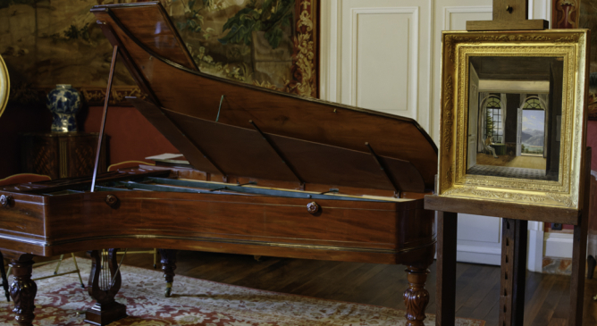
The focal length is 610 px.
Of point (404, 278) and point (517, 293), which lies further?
point (404, 278)

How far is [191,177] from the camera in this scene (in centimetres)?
393

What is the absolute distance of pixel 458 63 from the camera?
182cm

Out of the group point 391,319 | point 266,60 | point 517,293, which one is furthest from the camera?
point 266,60

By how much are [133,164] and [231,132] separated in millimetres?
1478

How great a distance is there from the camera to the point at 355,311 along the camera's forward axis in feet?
12.8

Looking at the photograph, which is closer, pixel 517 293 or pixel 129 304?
pixel 517 293

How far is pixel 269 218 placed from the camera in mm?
3054

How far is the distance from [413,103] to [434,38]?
563mm

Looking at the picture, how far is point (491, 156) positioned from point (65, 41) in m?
5.29

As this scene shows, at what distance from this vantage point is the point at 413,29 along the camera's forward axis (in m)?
5.07

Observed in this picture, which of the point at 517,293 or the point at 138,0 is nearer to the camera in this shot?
the point at 517,293

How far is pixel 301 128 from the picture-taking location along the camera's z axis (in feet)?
10.5

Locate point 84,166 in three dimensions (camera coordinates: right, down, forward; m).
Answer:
(-1.96, 0.03, 5.84)

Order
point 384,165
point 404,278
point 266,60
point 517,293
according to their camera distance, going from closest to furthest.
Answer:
point 517,293 < point 384,165 < point 404,278 < point 266,60

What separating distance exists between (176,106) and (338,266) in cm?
222

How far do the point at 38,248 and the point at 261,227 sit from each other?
3.47 ft

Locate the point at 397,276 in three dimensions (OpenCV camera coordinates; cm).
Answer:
(76, 87, 469)

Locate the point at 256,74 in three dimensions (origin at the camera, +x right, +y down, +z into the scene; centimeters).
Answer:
(-38, -79, 552)

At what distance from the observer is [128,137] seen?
617 cm

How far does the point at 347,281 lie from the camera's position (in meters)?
4.57

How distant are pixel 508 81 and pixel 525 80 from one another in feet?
0.17

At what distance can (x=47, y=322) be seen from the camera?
377 centimetres
